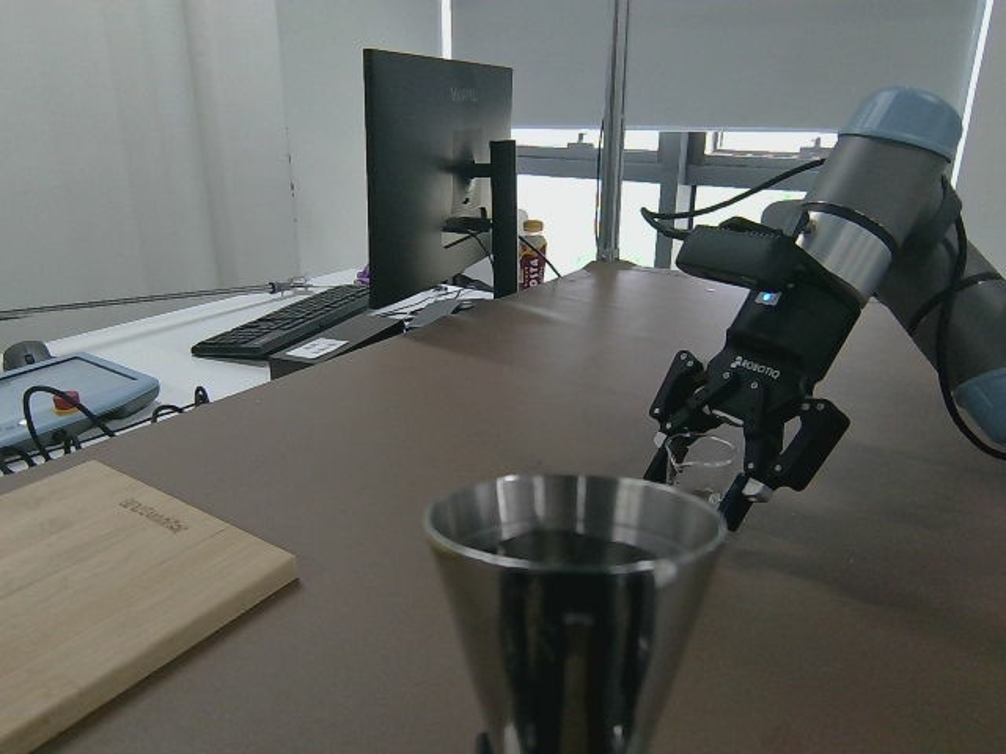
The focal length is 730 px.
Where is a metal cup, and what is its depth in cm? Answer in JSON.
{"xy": [574, 577], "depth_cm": 9.8}
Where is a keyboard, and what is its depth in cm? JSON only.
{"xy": [288, 325], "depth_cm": 125.6}
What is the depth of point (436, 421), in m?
0.703
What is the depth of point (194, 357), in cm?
118.0
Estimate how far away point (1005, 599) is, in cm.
44.9
